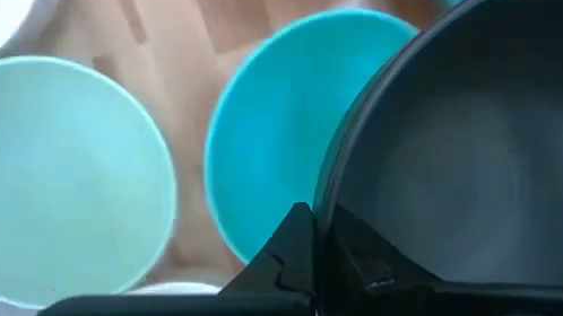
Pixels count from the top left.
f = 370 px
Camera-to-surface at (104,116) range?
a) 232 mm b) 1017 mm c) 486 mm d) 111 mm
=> a) 232 mm
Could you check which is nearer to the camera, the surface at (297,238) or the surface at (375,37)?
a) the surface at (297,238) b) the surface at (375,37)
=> a) the surface at (297,238)
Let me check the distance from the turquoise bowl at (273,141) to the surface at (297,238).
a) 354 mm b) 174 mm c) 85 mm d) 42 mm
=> b) 174 mm
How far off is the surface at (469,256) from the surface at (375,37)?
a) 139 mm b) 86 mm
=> a) 139 mm
